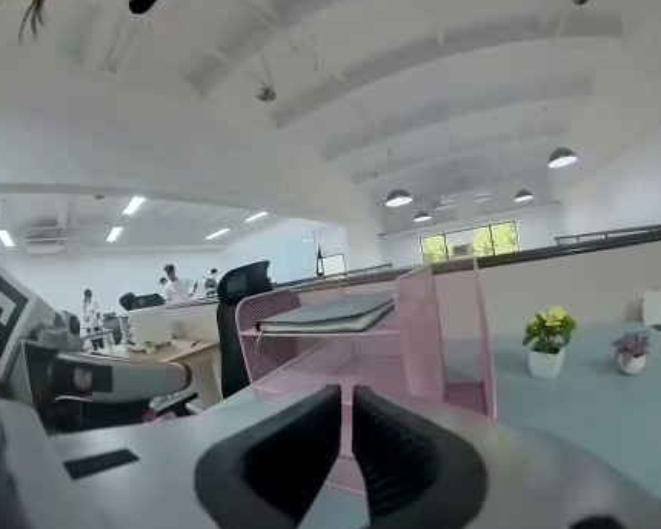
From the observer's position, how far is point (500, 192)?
16.908 ft

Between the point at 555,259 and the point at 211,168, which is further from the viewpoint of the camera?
the point at 211,168

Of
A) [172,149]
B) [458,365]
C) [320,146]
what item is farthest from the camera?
[320,146]

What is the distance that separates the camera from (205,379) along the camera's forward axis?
4.255 feet

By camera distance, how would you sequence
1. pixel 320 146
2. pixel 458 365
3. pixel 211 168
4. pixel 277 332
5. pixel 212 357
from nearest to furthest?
pixel 277 332
pixel 458 365
pixel 212 357
pixel 211 168
pixel 320 146

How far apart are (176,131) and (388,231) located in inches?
219.84

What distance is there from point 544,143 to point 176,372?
6.14m

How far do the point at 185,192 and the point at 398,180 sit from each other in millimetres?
4690

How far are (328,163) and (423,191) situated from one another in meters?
2.82

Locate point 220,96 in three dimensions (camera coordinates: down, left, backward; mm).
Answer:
(-2215, 1478, -2584)

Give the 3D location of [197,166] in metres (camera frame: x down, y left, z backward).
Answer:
(-1.211, 1.659, -2.609)

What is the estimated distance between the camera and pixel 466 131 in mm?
3681

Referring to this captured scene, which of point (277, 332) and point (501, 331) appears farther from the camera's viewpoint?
point (501, 331)

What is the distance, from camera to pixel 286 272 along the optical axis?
18.842 ft

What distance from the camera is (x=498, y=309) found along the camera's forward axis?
0.62m

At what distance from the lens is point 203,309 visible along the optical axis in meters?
1.38

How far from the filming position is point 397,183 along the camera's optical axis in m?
5.58

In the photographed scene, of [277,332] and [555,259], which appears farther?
[555,259]

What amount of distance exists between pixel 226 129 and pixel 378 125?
2.54m

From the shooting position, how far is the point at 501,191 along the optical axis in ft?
16.80

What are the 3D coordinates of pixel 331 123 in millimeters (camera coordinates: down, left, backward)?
(-2443, 17, -3719)

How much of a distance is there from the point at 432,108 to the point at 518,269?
155.15 inches

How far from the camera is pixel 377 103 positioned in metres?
3.29
